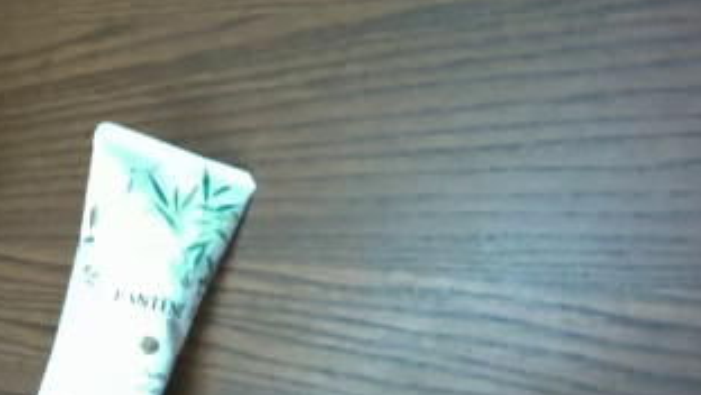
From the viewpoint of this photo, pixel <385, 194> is 12.7 inches away.
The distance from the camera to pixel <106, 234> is 11.1 inches.
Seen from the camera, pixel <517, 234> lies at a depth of 12.2 inches.
